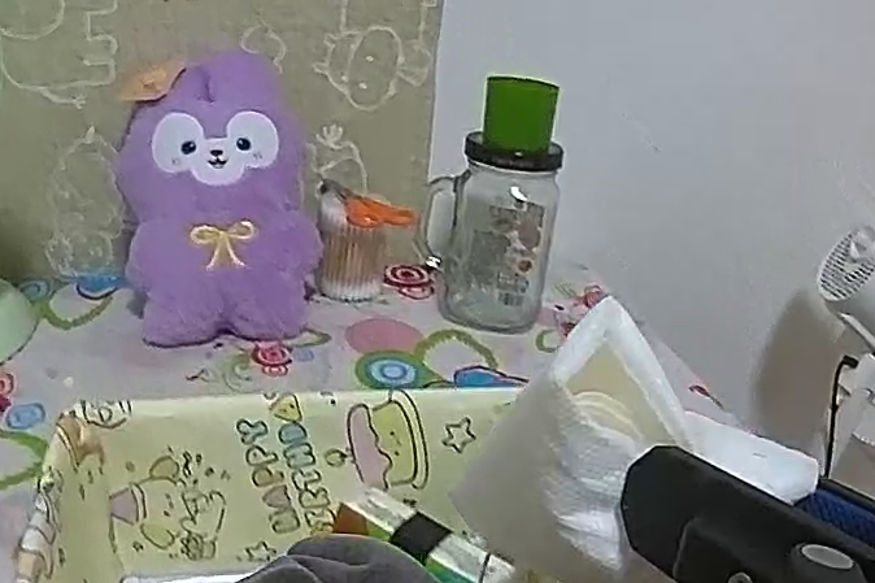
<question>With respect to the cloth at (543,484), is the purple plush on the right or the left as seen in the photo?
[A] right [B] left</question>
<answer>[B]</answer>
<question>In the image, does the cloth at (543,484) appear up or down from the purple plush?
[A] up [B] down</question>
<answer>[B]</answer>
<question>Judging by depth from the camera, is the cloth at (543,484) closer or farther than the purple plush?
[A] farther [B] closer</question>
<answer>[B]</answer>
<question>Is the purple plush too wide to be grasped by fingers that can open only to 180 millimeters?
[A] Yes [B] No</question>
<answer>[B]</answer>
